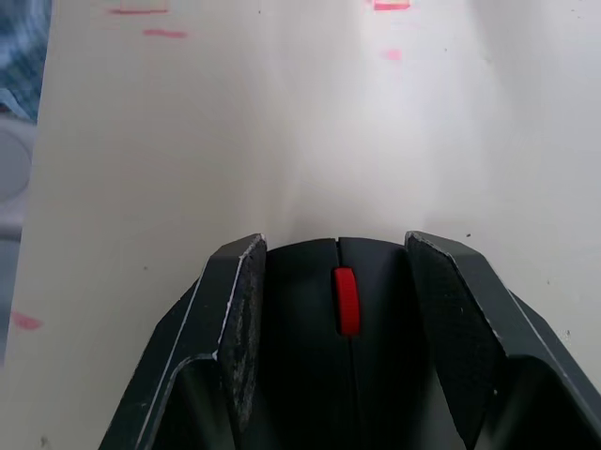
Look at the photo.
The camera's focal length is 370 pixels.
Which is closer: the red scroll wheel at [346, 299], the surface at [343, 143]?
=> It's the red scroll wheel at [346, 299].
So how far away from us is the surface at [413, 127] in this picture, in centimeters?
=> Roughly 12.2 centimeters.
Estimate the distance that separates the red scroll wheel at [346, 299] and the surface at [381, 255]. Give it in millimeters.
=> Roughly 16 millimeters.
